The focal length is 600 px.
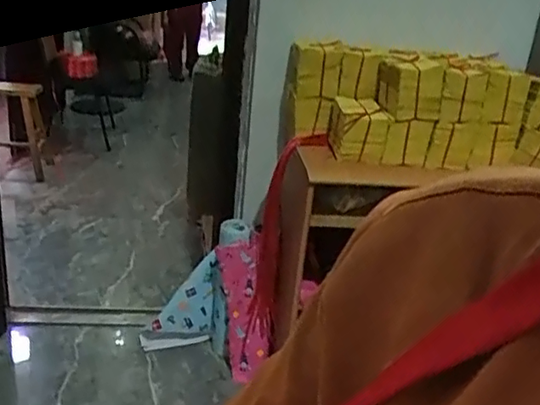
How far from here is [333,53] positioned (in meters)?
1.83

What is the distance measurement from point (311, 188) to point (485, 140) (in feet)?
1.73

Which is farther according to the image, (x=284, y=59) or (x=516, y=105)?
(x=284, y=59)

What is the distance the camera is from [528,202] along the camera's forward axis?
21.4 centimetres

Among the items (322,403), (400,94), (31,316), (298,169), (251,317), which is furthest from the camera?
(31,316)

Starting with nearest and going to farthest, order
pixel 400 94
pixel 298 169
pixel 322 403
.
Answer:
1. pixel 322 403
2. pixel 400 94
3. pixel 298 169

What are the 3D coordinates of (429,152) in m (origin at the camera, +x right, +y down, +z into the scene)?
(0.451, -0.140, 1.704)

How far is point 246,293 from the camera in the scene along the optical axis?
2010 mm

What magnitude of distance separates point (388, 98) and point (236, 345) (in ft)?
3.21

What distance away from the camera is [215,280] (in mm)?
2158

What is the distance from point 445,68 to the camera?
5.502 feet

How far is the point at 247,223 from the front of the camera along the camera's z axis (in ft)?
6.61

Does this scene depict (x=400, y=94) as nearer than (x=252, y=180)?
Yes

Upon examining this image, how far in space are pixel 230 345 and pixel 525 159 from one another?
112.9cm

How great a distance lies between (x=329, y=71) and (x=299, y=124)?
0.18 m

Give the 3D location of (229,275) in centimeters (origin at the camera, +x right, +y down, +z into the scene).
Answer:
(-13.6, 24.2, 199.8)

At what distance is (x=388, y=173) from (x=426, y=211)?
1485 mm

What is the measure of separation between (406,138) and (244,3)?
29.09 inches

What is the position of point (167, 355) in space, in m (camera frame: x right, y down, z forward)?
(-0.371, 0.551, 2.167)

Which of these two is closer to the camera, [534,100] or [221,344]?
[534,100]

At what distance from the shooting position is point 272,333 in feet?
6.82

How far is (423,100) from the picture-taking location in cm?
164.3

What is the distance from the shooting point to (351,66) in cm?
183.9
